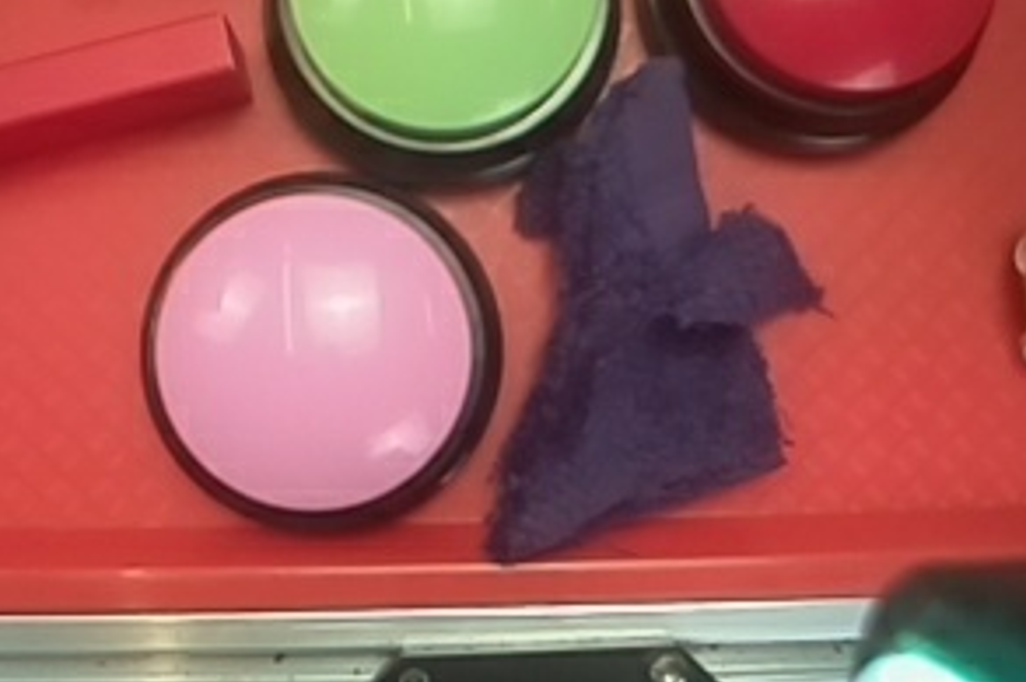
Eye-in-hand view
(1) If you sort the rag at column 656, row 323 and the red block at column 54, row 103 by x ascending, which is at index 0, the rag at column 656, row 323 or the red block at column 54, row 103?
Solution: The red block
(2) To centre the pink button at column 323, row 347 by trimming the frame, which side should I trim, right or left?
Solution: Right
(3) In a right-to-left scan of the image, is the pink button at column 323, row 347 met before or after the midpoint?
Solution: After
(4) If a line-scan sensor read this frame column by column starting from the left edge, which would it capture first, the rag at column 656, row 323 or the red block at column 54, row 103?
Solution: The red block
